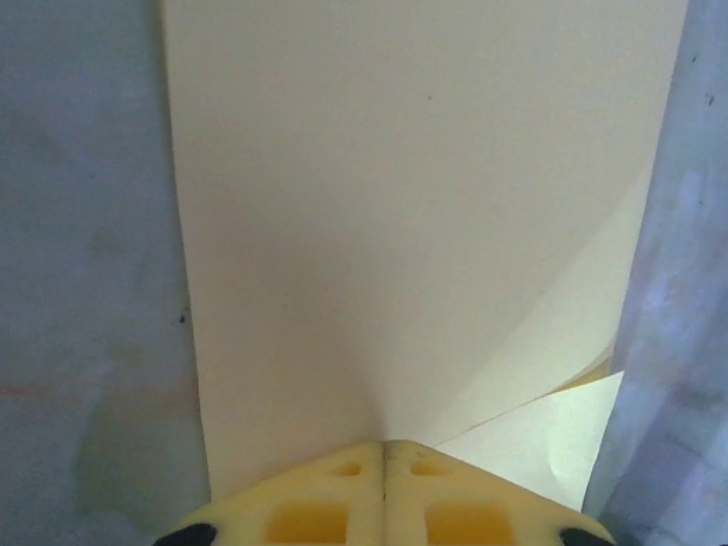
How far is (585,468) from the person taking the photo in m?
0.15

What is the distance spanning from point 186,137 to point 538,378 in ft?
0.30

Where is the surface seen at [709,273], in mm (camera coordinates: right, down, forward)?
(106, 0, 166)

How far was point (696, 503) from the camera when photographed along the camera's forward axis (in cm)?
22.6

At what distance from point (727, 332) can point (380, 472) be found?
171mm

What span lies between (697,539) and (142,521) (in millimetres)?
265

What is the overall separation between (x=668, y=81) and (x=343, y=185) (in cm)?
9.0

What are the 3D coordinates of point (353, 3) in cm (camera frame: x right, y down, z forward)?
(-0.1, -3.4, 6.8)

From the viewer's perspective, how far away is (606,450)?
0.503 ft

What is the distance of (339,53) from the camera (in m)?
0.07

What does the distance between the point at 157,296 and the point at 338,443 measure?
0.04 metres

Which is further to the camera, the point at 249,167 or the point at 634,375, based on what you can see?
the point at 634,375

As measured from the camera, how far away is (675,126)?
128 mm

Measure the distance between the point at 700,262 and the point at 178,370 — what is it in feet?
0.50

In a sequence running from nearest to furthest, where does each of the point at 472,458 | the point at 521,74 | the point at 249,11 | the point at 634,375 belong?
the point at 249,11 < the point at 521,74 < the point at 472,458 < the point at 634,375

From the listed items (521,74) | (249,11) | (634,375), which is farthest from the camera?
(634,375)

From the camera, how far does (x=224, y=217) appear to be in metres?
0.07

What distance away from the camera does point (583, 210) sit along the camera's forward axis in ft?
0.37

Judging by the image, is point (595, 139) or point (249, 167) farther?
point (595, 139)

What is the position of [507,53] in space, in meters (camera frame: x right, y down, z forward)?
(0.023, -0.035, 0.087)

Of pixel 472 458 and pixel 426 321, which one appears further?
pixel 472 458

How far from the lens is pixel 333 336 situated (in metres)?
0.08

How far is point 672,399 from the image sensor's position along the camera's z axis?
17.5 centimetres
